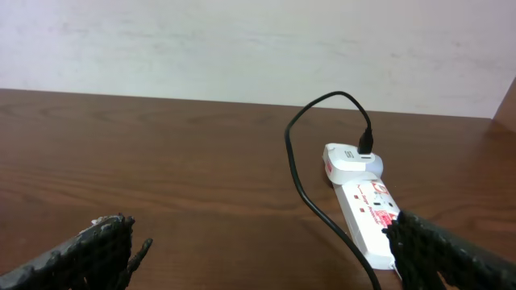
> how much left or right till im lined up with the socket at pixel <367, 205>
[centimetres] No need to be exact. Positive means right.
+13
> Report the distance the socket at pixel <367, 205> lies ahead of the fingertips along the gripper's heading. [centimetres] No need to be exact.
18
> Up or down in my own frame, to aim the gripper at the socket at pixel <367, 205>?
down
